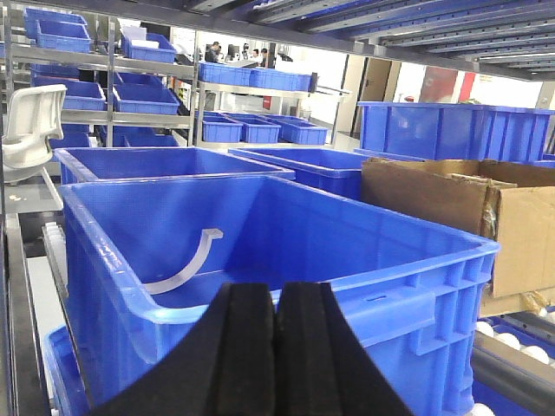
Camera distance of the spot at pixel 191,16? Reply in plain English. 100.8 centimetres from the camera.
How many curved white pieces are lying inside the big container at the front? Just one
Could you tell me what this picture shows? A big open blue bin holding a curved white piece stands in front of a brown cardboard box and metal racks stacked with more blue bins.
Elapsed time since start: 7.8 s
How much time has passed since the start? So far, 7.8 seconds have passed since the start.
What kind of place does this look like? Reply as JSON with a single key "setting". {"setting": "warehouse or industrial storage area"}
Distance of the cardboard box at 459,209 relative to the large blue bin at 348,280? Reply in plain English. 40.7 centimetres
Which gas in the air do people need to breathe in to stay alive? Oxygen
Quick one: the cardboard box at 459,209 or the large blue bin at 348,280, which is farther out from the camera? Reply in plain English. The cardboard box is more distant.
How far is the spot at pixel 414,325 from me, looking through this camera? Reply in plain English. Depth: 31.9 centimetres.
